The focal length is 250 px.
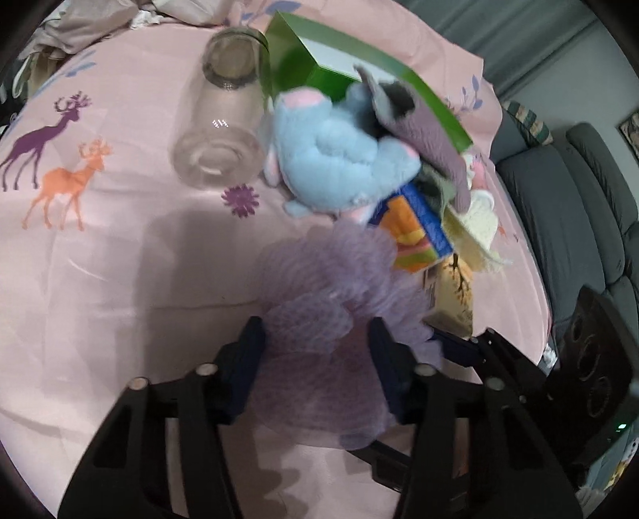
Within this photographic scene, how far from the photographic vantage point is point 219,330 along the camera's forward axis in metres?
0.111

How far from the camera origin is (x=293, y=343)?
0.339 ft

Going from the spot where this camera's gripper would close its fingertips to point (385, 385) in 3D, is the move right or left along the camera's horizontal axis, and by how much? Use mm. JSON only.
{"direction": "right", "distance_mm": 24}

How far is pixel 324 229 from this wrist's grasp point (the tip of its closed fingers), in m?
0.068

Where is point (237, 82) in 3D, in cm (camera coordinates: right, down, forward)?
(-8.1, -17.5, 18.3)

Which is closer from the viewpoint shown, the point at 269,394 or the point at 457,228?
the point at 269,394

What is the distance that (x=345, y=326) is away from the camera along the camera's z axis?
10.2cm

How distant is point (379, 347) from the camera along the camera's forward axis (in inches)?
3.60

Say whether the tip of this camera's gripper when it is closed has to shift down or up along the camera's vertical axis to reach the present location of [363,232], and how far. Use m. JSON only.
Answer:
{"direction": "up", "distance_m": 0.050}

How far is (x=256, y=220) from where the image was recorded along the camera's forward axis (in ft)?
0.481

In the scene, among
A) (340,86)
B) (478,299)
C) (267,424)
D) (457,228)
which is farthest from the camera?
(478,299)

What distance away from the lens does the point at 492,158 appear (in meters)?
0.769

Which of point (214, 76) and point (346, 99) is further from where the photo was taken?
point (214, 76)

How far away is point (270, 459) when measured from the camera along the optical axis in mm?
91

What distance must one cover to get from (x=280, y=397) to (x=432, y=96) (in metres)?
0.443

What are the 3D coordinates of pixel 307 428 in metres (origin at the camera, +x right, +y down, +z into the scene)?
(-0.006, 0.072, 0.087)

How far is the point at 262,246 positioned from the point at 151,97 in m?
0.171

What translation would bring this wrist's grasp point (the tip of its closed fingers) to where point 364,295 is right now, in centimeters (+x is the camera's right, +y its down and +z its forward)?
(2.1, -1.8, -1.4)

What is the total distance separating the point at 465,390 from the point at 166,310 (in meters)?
0.131

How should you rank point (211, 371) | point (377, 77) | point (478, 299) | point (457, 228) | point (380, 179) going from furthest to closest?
point (377, 77) > point (478, 299) > point (457, 228) > point (380, 179) > point (211, 371)

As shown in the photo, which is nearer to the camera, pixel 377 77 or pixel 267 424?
pixel 267 424

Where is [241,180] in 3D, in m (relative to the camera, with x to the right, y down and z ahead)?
(-0.050, -0.051, 0.143)

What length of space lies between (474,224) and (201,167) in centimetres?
23.4

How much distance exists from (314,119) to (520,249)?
57.1 centimetres

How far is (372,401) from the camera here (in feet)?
0.308

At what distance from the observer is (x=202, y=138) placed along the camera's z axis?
0.102 m

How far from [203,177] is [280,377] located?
12.0cm
